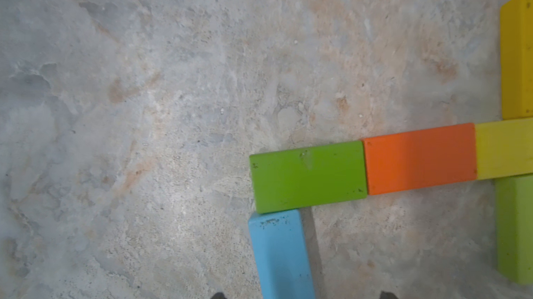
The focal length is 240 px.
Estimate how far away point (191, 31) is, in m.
0.133
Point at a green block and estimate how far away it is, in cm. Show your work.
Pixel: (318, 175)
Edge pixels: (253, 184), (365, 169)
Apparent size = sqrt((365 - 253)**2 + (184 - 169)**2) = 113 px
Actual size ~ 6.1 cm
Depth = focal length * actual size / apparent size = 240 * 6.1 / 113 = 13.0 cm
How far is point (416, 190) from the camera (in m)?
0.151
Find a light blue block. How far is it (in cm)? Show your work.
Pixel: (275, 229)
Edge pixels: (262, 292), (312, 283)
Apparent size = sqrt((312 - 262)**2 + (292 - 283)**2) = 51 px
Actual size ~ 2.9 cm
Depth = focal length * actual size / apparent size = 240 * 2.9 / 51 = 13.6 cm
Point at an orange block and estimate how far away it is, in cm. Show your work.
Pixel: (425, 158)
Edge pixels: (366, 166), (475, 151)
Apparent size = sqrt((475 - 366)**2 + (166 - 151)**2) = 110 px
Actual size ~ 6.3 cm
Depth = focal length * actual size / apparent size = 240 * 6.3 / 110 = 13.7 cm
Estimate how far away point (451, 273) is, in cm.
15.8
